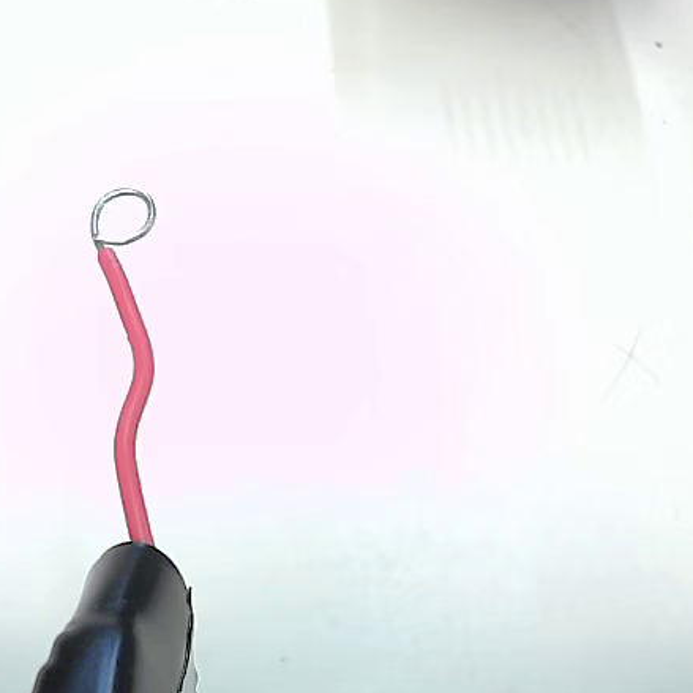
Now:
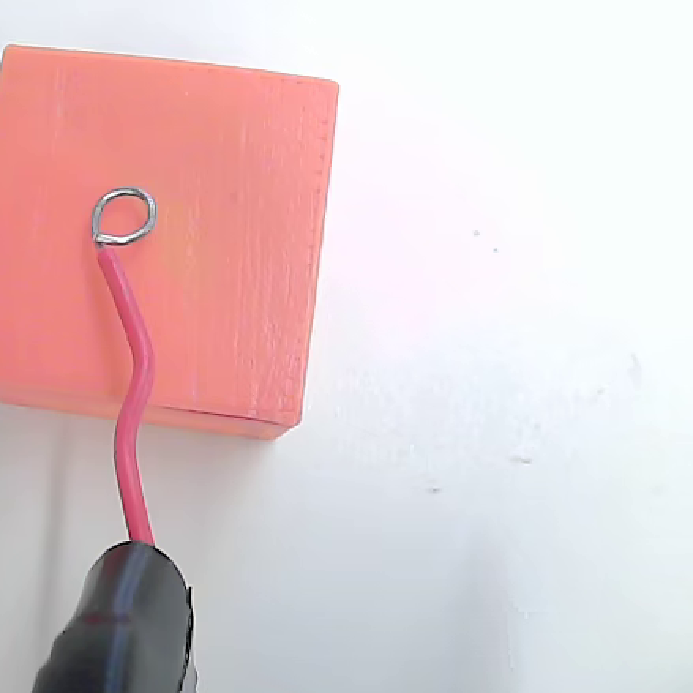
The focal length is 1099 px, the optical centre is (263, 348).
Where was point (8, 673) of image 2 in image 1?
out of view
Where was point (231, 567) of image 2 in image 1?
out of view
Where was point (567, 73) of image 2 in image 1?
out of view
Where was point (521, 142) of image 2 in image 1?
out of view
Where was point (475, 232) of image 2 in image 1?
out of view
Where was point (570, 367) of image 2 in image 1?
out of view
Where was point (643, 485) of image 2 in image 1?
out of view
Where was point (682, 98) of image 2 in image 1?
out of view
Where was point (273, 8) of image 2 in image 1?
out of view
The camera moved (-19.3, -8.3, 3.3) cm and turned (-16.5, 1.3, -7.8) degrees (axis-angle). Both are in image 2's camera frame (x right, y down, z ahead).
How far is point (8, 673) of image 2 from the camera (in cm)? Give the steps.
Same point in image 1: out of view, so can't triangulate
Estimated depth ≈ 18.6 cm
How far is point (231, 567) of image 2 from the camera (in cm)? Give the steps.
Same point in image 1: out of view, so can't triangulate
Estimated depth ≈ 19.1 cm
